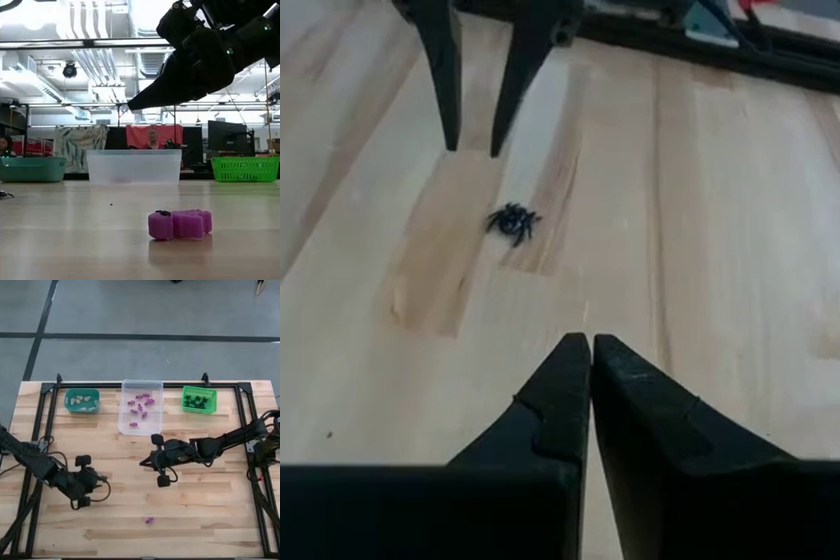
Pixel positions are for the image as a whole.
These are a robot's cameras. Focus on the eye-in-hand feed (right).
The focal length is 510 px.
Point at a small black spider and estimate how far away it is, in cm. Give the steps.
Location: (512, 221)
Edges: (493, 213), (533, 234)
Span in pixels = sqrt((533 - 493)^2 + (234 - 213)^2) = 45 px
Physical span ≈ 2.6 cm
Depth = focal length * physical span / span in pixels = 510 * 2.6 / 45 = 29.5 cm
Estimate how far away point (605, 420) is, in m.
0.092
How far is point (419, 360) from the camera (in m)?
0.224
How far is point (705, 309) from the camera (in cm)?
27.1
